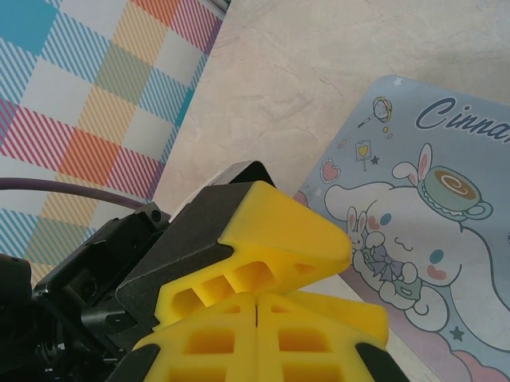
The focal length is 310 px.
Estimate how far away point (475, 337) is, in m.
0.142
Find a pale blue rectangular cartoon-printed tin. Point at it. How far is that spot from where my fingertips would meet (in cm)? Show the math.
Where the fingertips would meet: pixel (256, 310), depth ≈ 9.3 cm
Pale blue rectangular cartoon-printed tin: pixel (411, 177), depth ≈ 18.4 cm
Ahead = object depth − fingertip depth = 18.4 − 9.3 = 9.1 cm
Right of the fingertips ≈ 9.3 cm
Down from the fingertips ≈ -4.4 cm
Distance = √(ahead² + right² + down²) = √(9.1² + 9.3² + (-4.4)²) = 13.7 cm
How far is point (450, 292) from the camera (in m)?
0.153
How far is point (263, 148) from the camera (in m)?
0.416
